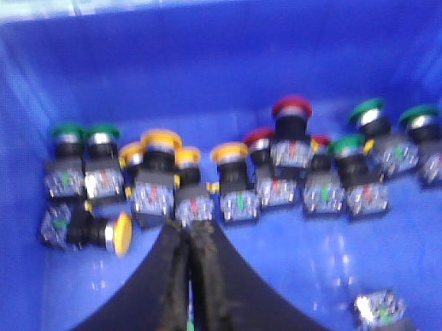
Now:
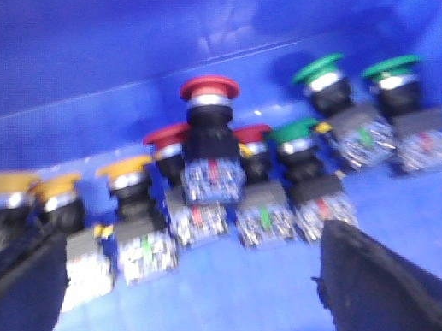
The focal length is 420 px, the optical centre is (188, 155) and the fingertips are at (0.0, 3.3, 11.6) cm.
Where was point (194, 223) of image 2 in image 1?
[274, 190]
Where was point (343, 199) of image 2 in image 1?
[382, 188]
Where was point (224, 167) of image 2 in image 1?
[300, 148]
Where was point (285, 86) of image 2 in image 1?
[343, 125]
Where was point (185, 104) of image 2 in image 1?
[274, 119]
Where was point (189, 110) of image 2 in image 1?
[277, 120]
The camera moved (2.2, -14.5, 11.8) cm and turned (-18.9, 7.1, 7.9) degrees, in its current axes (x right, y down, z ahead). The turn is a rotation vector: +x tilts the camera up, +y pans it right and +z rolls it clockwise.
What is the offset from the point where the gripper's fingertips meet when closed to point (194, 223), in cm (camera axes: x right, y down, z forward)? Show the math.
Same point in image 1: (274, 190)
Lens distortion: small
Corrected for the turn = (274, 190) rotated by (18.9, -7.1, -7.9) degrees = (217, 41)
Parallax in y = 41 - 223 = -182 px
Pixels from centre = 41 - 155 = -114 px
Depth = (focal length × move down - pixels from centre × move ahead) / parallax = (420 × (-14.5) - (-114) × 11.8) / (-182) = (-6090 - (-1345.2)) / (-182) = -4744.8 / (-182) = 26.1 cm
Right of the camera = (x - centre x) × depth / focal length = (194 - 188) × 26.1 / 420 = 0.4 cm
Down from the camera = (y - centre y) × depth / focal length = (223 - 155) × 26.1 / 420 = 4.2 cm
From the fingertips = (right, down, depth) - fingertips = (0.4, 4.2, 26.1) - (0.0, 3.3, 11.6) = (0.4, 0.9, 14.5) cm
Between the fingers? no
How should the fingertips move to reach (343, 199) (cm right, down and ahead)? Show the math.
Same point in image 1: (382, 188)
Lens distortion: small
Corrected for the turn = (382, 188) rotated by (18.9, -7.1, -7.9) degrees = (321, 25)
Parallax in y = 25 - 199 = -174 px
Pixels from centre = 25 - 155 = -130 px
Depth = (focal length × move down - pixels from centre × move ahead) / parallax = (420 × (-14.5) - (-130) × 11.8) / (-174) = (-6090 - (-1534)) / (-174) = -4556 / (-174) = 26.2 cm
Right of the camera = (x - centre x) × depth / focal length = (343 - 188) × 26.2 / 420 = 9.7 cm
Down from the camera = (y - centre y) × depth / focal length = (199 - 155) × 26.2 / 420 = 2.7 cm
From the fingertips = (right, down, depth) - fingertips = (9.7, 2.7, 26.2) - (0.0, 3.3, 11.6) = (9.7, -0.6, 14.6) cm
Between the fingers? no
